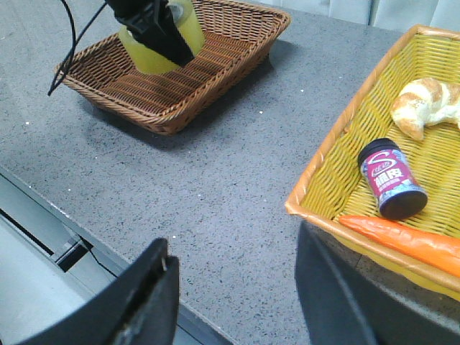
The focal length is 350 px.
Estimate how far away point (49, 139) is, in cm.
52.9
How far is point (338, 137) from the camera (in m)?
0.403
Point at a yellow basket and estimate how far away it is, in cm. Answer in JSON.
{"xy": [331, 190], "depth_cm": 37.8}
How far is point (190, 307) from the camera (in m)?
0.338
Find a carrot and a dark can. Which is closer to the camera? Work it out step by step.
Carrot: pixel (438, 251), depth ≈ 31.4 cm
Dark can: pixel (382, 163), depth ≈ 37.4 cm
Comparison: 31.4 < 37.4
Closer to the camera: carrot
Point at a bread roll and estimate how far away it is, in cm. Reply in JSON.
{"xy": [427, 102], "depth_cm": 44.0}
